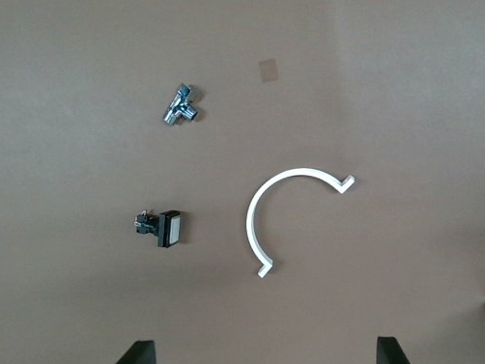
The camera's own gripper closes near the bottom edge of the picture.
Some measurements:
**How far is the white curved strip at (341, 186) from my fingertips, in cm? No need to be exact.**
Around 38 cm, I'd say.

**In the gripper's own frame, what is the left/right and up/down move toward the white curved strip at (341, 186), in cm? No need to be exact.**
Go 8 cm right and 6 cm up.

